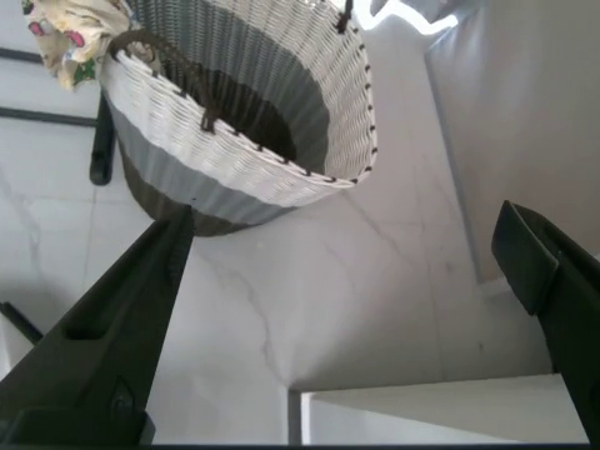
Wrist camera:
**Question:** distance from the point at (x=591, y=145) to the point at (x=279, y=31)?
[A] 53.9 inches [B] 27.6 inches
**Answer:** B

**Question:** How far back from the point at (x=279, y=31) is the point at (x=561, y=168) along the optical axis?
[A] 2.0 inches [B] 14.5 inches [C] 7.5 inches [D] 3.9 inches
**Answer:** C

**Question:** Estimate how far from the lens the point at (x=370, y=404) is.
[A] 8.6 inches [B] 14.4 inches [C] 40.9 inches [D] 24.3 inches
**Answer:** D

